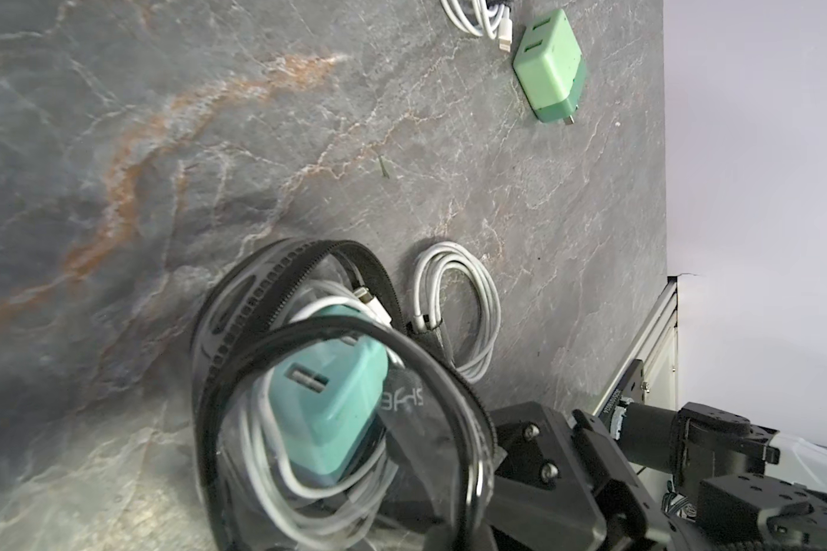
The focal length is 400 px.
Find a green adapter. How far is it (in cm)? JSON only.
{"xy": [551, 70], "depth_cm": 24.2}
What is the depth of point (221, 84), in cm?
12.9
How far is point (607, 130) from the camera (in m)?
0.378
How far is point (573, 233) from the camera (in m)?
0.340
